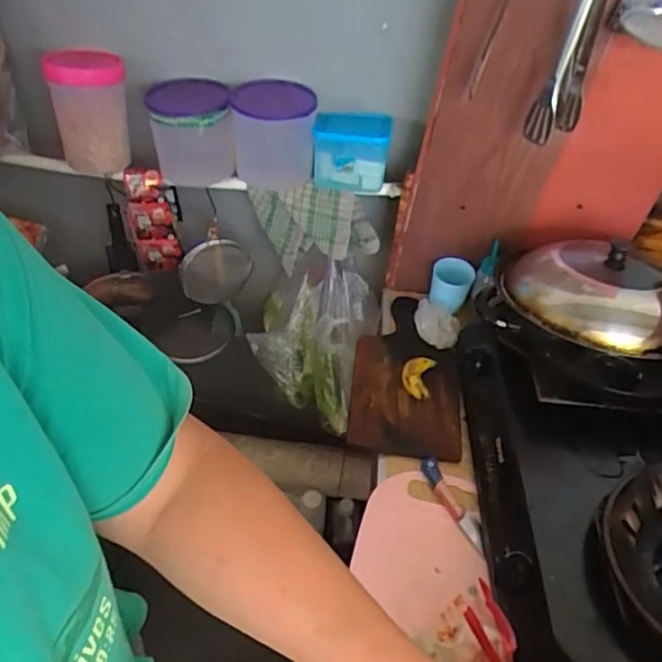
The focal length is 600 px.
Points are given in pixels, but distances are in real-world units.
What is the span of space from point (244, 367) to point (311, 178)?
545mm

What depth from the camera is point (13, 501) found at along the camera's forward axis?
0.275 meters

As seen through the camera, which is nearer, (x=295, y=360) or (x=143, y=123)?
(x=143, y=123)

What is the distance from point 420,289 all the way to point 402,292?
0.124 feet

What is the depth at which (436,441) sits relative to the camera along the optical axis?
933 millimetres

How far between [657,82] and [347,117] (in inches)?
19.90

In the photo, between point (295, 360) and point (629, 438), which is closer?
point (629, 438)

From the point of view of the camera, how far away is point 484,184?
968mm

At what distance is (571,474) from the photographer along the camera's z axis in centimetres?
83.7

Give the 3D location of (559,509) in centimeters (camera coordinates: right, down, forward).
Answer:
(30.0, 23.4, 79.3)

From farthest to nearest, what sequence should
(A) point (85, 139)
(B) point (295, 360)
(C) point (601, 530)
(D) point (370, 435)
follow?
(B) point (295, 360) → (A) point (85, 139) → (D) point (370, 435) → (C) point (601, 530)

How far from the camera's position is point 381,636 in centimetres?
39.0

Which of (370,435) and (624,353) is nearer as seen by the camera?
(624,353)

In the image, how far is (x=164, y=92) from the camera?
1.051 metres

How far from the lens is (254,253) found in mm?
1282

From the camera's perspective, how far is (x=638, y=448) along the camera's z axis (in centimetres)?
85.5

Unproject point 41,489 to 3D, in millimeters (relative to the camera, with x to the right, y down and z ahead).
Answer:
(-139, 76, 289)

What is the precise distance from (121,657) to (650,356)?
2.404ft

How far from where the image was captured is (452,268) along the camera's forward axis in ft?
3.551

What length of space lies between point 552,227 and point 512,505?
1.594ft

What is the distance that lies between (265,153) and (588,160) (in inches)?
20.61

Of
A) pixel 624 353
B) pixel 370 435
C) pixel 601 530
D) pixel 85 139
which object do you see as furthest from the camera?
pixel 85 139

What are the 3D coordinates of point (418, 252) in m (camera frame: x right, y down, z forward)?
(0.163, -0.147, 1.127)
